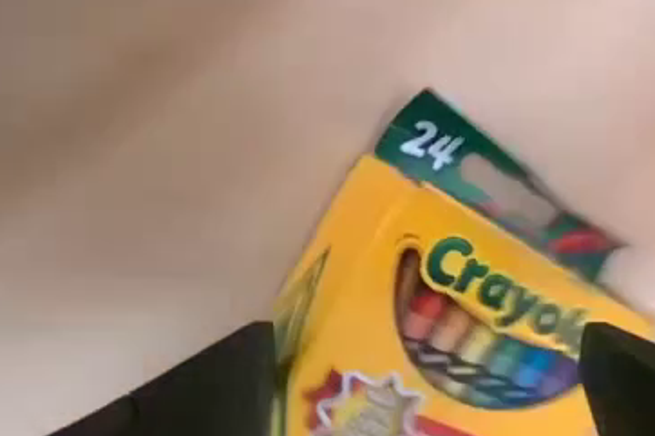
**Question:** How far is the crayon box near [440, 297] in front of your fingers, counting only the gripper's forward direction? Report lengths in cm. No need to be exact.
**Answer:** 2 cm.

